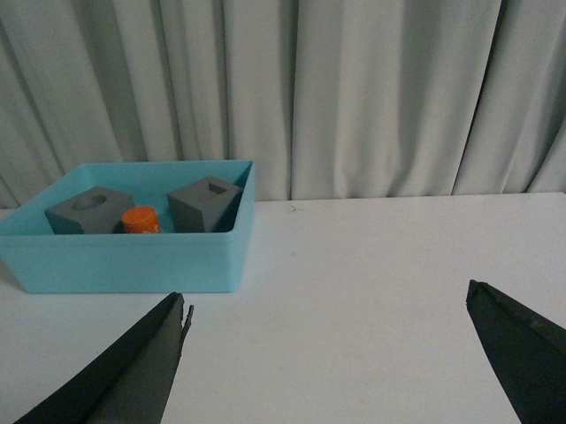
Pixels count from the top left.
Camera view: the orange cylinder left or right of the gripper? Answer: Left.
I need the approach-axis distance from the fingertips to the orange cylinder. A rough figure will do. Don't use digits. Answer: Three hundred forty-seven millimetres.
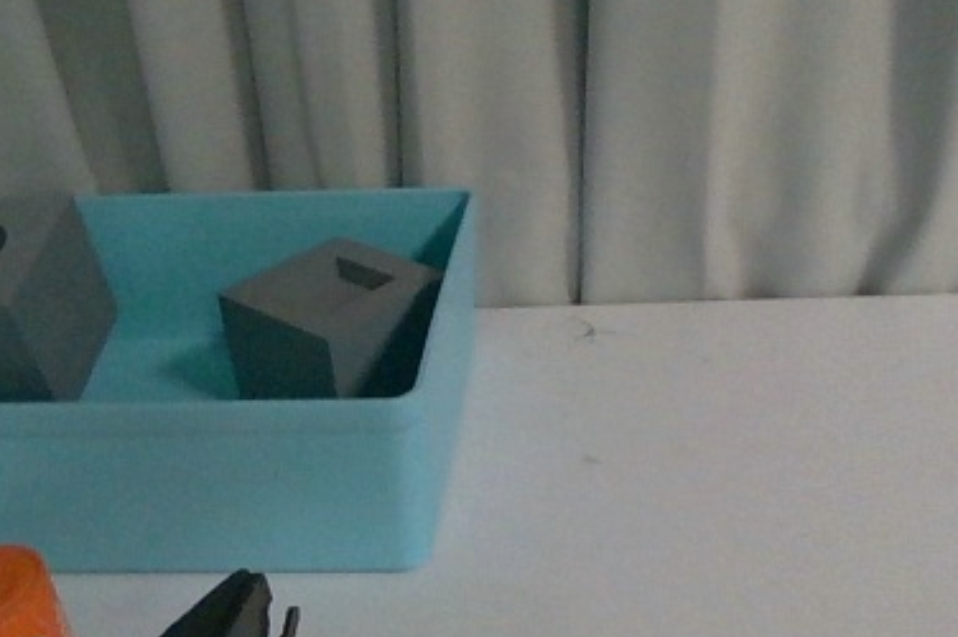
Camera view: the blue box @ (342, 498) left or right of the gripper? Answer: Left.
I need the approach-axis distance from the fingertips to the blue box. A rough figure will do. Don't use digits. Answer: Two hundred eighty-three millimetres.
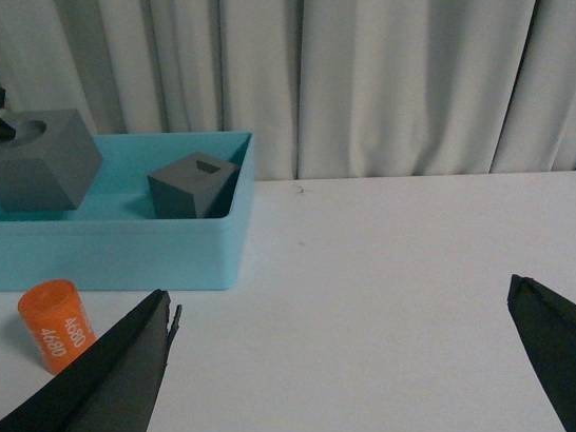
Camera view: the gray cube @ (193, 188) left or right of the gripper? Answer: Left.
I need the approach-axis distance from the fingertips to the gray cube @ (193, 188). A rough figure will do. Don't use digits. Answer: Three hundred seventy-nine millimetres.
